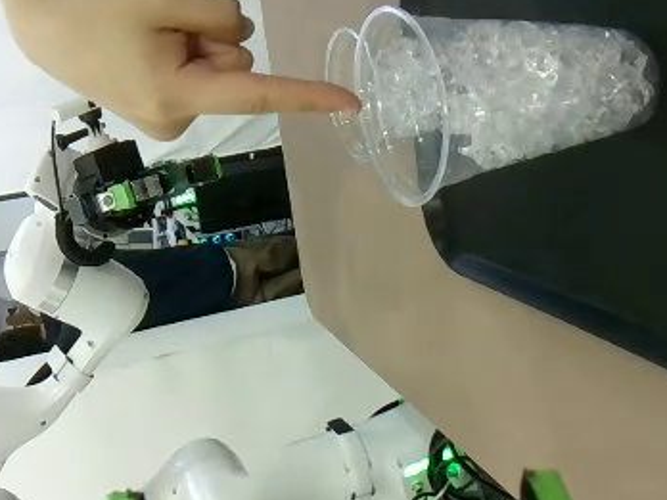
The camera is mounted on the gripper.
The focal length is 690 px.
From the look of it, the surface at x=246, y=318 is 2034 mm from the camera.
From the look of it, the surface at x=560, y=384 is 485 mm from the camera.
From the look of it, the surface at x=597, y=244 is 417 mm from the camera.
From the look of it, the surface at x=192, y=50 is 356 mm from the camera.
From the look of it, the surface at x=370, y=428 is 943 mm from the camera.
From the look of it, the surface at x=474, y=158 is 300 mm from the camera.
From the surface at x=246, y=318 to the surface at x=474, y=158 it is 1780 mm.
In camera coordinates, the surface at x=395, y=217 has a depth of 690 mm.
